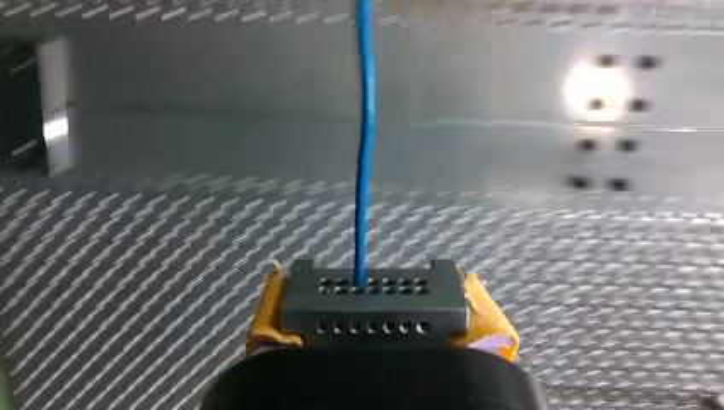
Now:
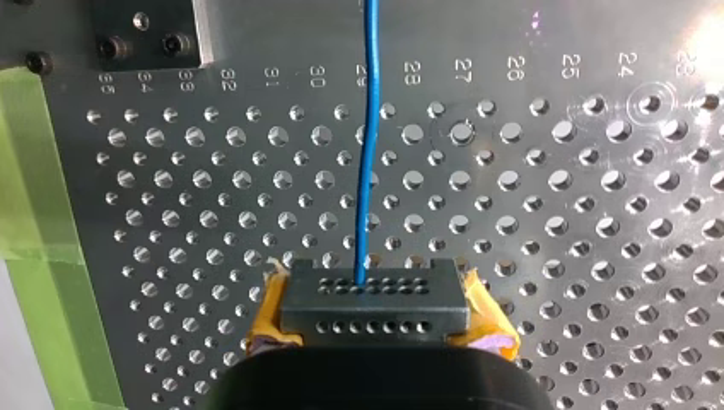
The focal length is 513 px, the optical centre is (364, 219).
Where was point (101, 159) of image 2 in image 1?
out of view
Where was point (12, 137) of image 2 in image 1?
out of view
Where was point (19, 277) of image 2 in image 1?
out of view
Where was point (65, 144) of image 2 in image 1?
out of view
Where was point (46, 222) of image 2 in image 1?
out of view
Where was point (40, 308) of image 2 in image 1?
out of view
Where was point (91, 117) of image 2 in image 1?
out of view
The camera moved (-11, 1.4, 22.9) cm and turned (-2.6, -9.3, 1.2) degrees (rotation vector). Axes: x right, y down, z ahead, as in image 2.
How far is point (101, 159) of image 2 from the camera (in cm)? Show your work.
In image 1: out of view, so can't triangulate
Estimated depth ≈ 25.2 cm
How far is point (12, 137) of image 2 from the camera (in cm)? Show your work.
In image 1: out of view, so can't triangulate
Estimated depth ≈ 25.5 cm
